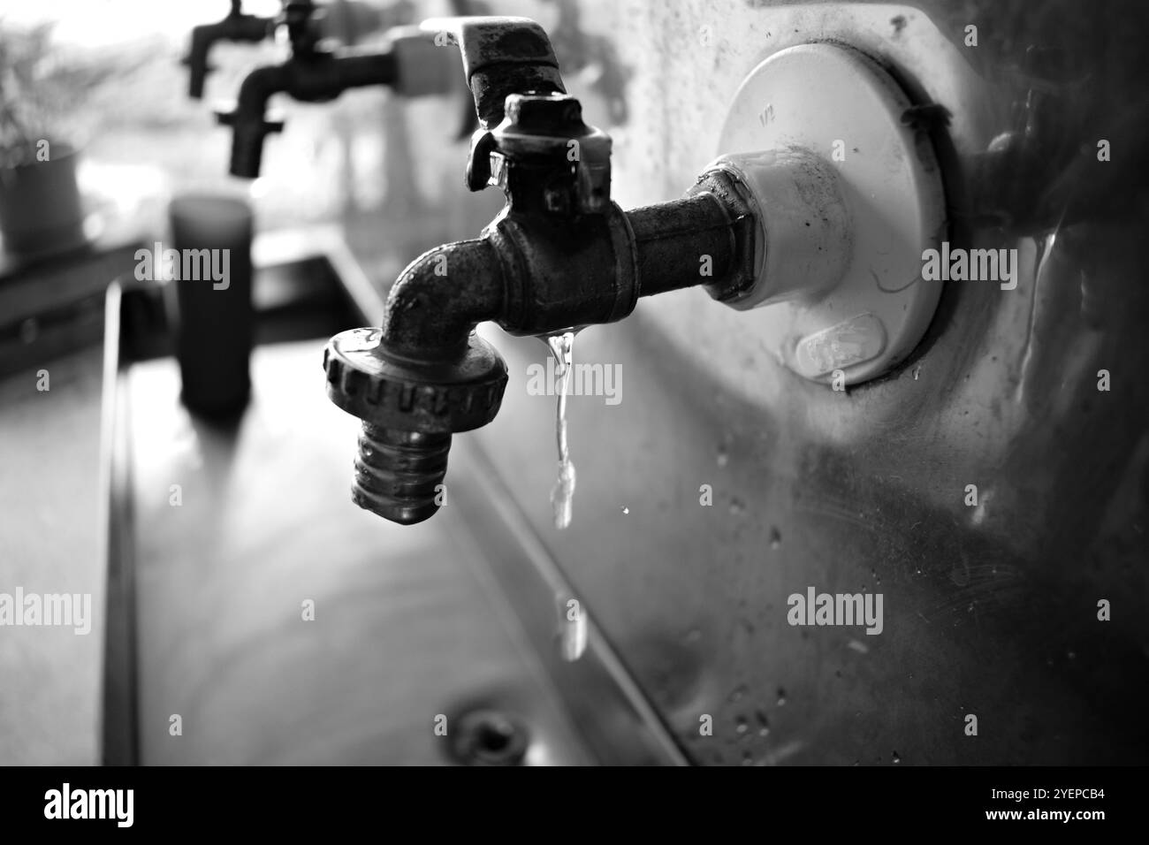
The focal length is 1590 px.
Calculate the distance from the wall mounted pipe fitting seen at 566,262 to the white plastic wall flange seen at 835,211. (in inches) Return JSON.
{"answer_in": 2.4}
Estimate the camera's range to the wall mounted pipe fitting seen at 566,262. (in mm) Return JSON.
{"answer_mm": 307}
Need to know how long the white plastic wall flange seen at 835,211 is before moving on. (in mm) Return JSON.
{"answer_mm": 70}
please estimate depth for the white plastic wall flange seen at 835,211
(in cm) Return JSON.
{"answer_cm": 32.8}
